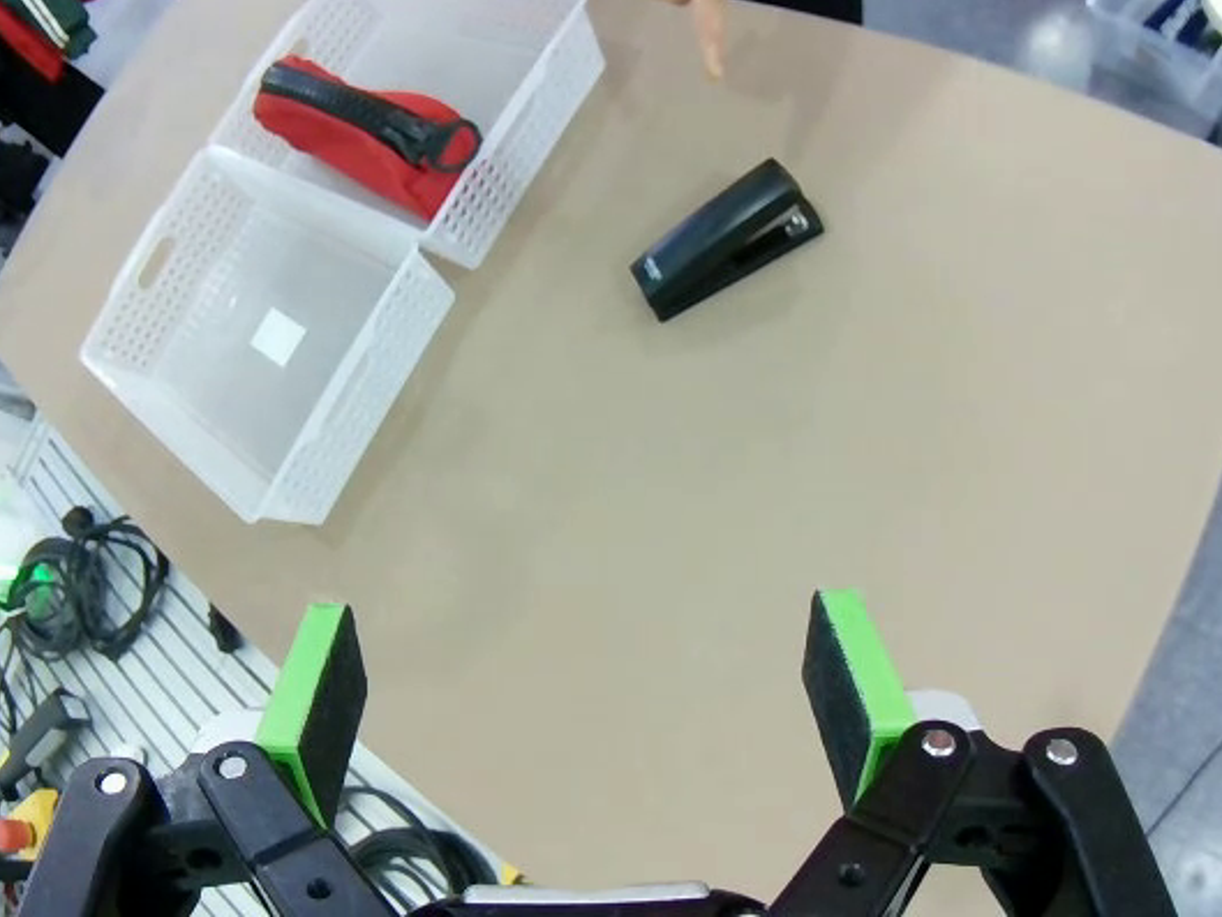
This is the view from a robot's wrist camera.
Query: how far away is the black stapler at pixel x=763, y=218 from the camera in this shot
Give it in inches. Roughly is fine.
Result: 19in.
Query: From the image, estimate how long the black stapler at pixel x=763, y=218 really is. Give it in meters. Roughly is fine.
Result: 0.11m.
